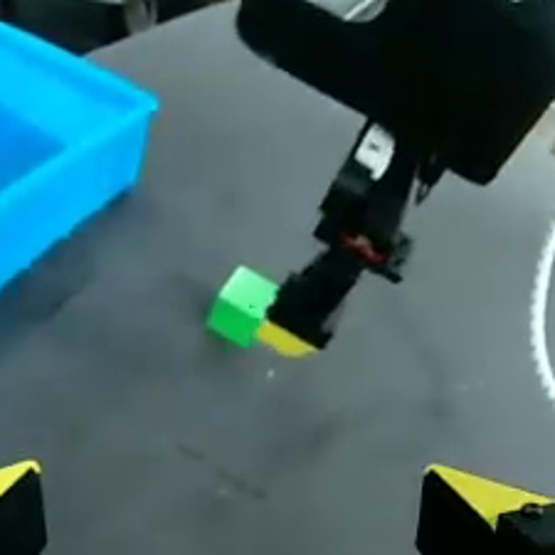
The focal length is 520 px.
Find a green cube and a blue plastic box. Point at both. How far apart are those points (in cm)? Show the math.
Green cube: at (240, 307), depth ≈ 28.2 cm
Blue plastic box: at (20, 139), depth ≈ 35.8 cm
Gap in the image plane ≈ 20.2 cm
Depth gap = 35.8 - 28.2 = 7.6 cm
Distance = sqrt(gap in the image plane^2 + depth gap^2) = sqrt(20.2^2 + 7.6^2) = 21.6 cm
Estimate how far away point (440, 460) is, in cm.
28.5
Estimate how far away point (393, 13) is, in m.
0.137
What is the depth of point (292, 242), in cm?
37.1
